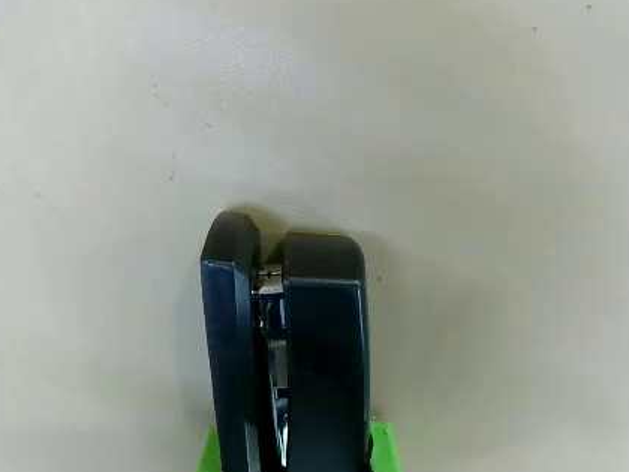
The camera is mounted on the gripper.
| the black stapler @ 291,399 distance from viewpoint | 11.0 centimeters |
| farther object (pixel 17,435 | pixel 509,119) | pixel 17,435 |
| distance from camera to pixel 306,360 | 10.7 centimeters |
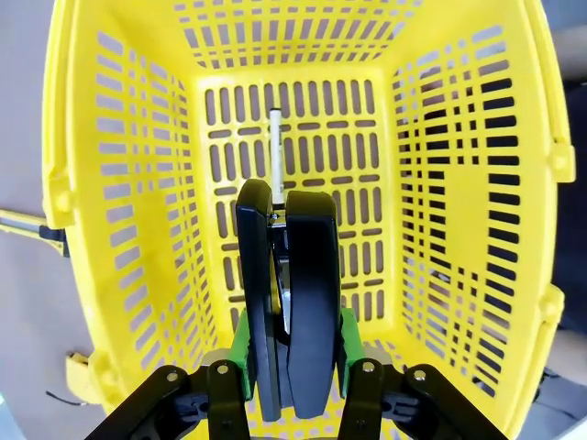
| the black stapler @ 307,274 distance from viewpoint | 10.9 centimeters |
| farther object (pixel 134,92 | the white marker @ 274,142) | the white marker @ 274,142 |
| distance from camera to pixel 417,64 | 24.3 centimeters |
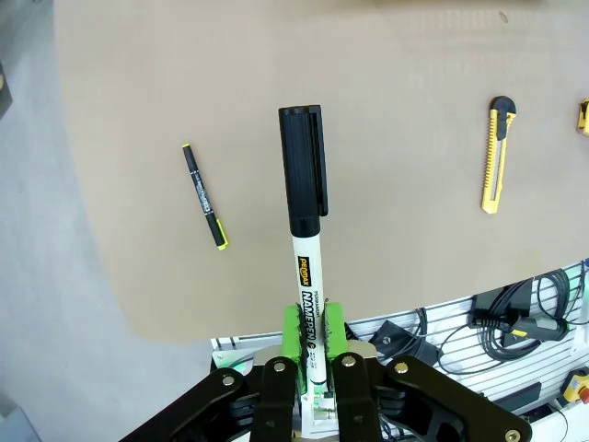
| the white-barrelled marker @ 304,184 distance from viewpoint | 11.6 centimeters |
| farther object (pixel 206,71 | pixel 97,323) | pixel 97,323 |
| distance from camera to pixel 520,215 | 36.8 centimeters |
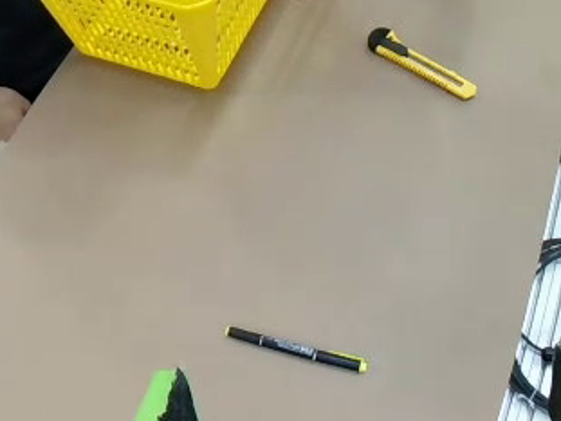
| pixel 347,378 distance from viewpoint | 58.6 centimeters |
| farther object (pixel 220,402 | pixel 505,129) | pixel 505,129 |
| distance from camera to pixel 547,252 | 76.3 centimeters |
